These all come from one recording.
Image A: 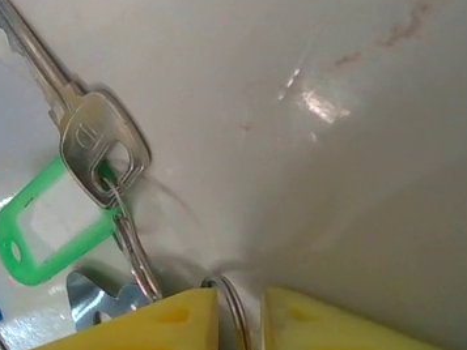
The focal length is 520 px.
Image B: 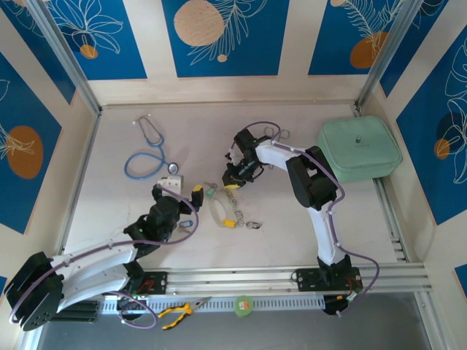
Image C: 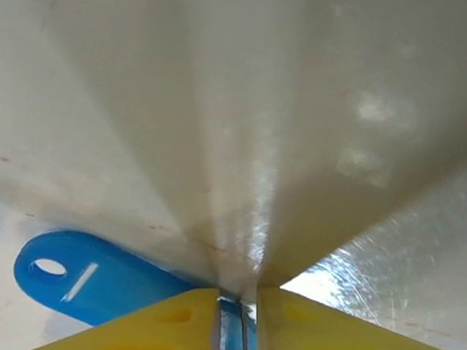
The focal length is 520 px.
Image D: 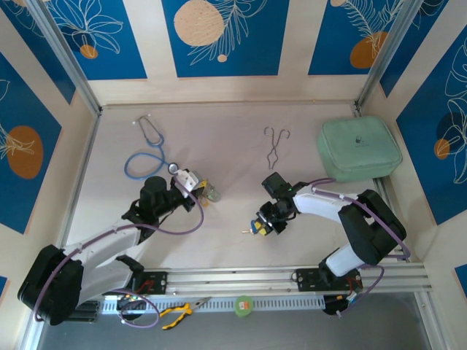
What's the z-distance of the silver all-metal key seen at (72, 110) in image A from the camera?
Around 10.9 cm.
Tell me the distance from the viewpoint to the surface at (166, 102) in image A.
Close to 9.0 cm.
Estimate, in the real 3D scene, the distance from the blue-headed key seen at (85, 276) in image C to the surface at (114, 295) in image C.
Around 0.6 cm, point to point.
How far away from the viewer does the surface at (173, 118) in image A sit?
9.0 cm.
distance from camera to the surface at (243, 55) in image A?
7.3 cm from the camera.
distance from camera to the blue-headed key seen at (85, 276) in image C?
It's roughly 8.9 cm from the lens.
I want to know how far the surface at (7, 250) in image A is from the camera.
Maybe 13.6 cm.
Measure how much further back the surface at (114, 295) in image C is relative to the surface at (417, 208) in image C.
By about 2.9 cm.
